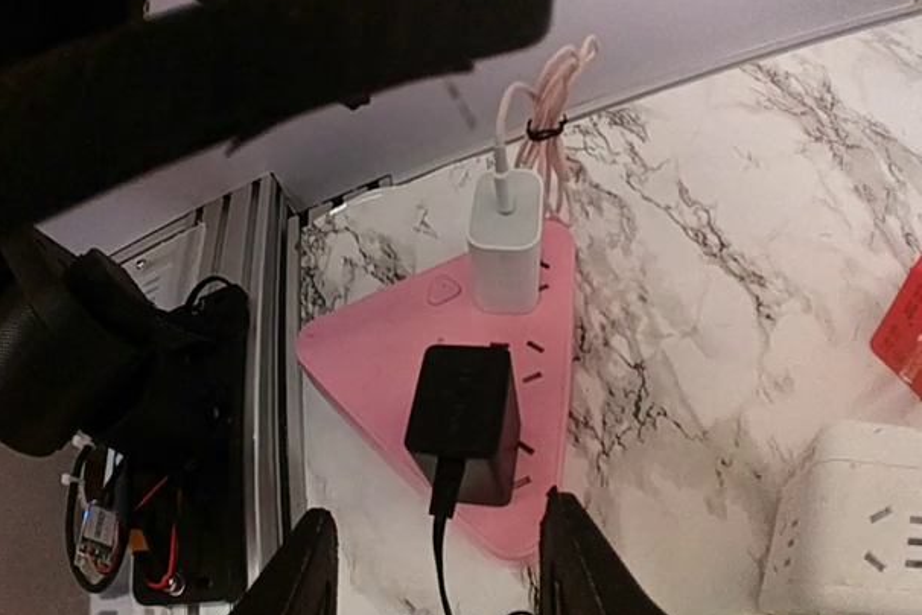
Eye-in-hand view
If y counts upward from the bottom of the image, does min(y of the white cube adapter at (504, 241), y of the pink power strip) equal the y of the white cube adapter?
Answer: no
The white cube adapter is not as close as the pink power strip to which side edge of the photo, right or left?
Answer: left
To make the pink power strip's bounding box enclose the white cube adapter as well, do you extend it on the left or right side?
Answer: right
